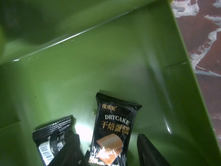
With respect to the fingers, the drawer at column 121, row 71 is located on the right.
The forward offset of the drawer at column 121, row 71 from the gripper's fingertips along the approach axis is 57 mm.
